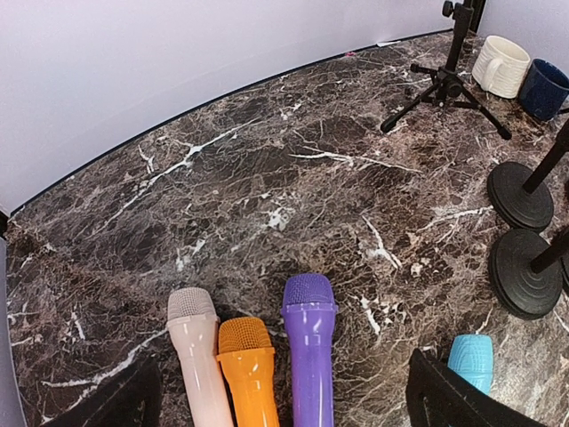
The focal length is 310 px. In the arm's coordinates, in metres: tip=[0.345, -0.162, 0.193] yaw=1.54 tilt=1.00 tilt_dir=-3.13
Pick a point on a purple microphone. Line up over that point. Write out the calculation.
Purple microphone: at (308, 310)
Spot straight below the gripper: (296, 384)
Gap right in the image ≈ 0.012 m
Gap up in the image ≈ 0.058 m
Image right, in the arm's axes = (cos(yaw), sin(yaw)) = (cos(1.54), sin(1.54)) = (0.031, 1.000)
Image up, in the arm's axes = (-sin(yaw), cos(yaw)) = (-1.000, 0.031)
Move = gap right · image right + gap up · image up = 0.012 · (0.031, 1.000) + 0.058 · (-1.000, 0.031) = (-0.058, 0.014) m
Target = tip + move = (0.345, -0.162) + (-0.058, 0.014) = (0.287, -0.148) m
Length of the move = √((-0.058)² + 0.014²) = 0.060 m
Lined up before the move (within 0.02 m)? 0.060 ≥ 0.02, so no
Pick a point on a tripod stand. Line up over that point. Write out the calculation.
Tripod stand: at (447, 84)
Spot straight below the gripper: (296, 384)
Gap right in the image ≈ 0.215 m
Gap up in the image ≈ 0.317 m
Image right, in the arm's axes = (cos(yaw), sin(yaw)) = (cos(1.54), sin(1.54)) = (0.031, 1.000)
Image up, in the arm's axes = (-sin(yaw), cos(yaw)) = (-1.000, 0.031)
Move = gap right · image right + gap up · image up = 0.215 · (0.031, 1.000) + 0.317 · (-1.000, 0.031) = (-0.310, 0.225) m
Target = tip + move = (0.345, -0.162) + (-0.310, 0.225) = (0.035, 0.063) m
Length of the move = √((-0.310)² + 0.225²) = 0.383 m
Lined up before the move (within 0.02 m)? 0.383 ≥ 0.02, so no
